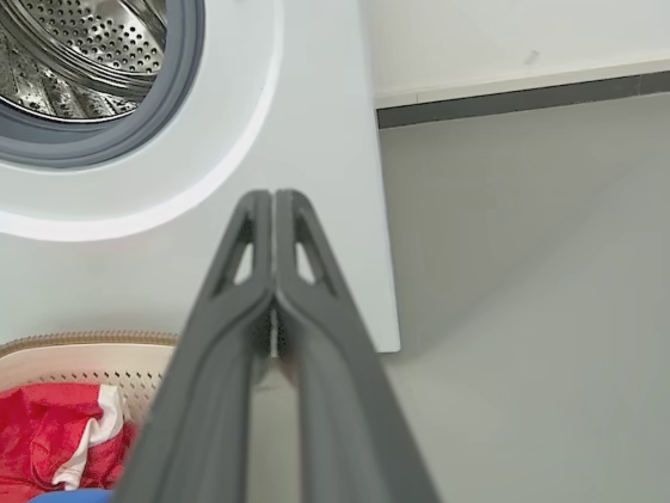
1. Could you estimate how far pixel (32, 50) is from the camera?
Depth: 31.7in.
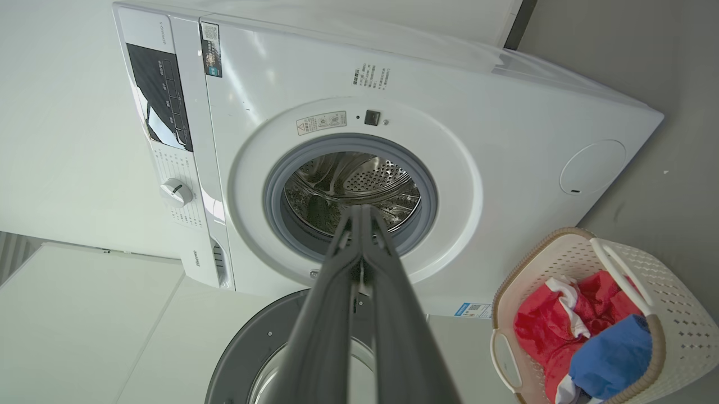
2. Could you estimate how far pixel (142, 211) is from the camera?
Depth: 53.1in.
